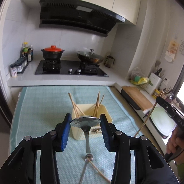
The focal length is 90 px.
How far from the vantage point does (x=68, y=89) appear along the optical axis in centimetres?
67.0

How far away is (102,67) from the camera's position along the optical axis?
1218 mm

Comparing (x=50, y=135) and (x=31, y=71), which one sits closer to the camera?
(x=50, y=135)

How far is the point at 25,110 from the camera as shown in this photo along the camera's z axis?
39.9 centimetres

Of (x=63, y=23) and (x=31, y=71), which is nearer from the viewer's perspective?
(x=31, y=71)

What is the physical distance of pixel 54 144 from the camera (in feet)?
0.205

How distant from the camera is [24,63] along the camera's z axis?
0.631 meters

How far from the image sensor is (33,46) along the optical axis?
31.86 inches

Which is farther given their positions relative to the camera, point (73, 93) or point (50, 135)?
point (73, 93)

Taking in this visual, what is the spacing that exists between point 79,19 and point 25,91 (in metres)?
0.903

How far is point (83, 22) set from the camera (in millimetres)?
773

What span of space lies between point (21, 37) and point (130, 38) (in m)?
1.297

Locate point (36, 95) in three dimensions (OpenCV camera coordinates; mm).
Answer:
(-382, 26, 516)

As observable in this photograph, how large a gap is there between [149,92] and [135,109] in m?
0.469

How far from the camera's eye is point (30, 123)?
1.142 feet

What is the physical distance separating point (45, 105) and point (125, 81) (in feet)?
2.869

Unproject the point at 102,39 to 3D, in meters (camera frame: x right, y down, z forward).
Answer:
(0.168, -0.767, 1.123)
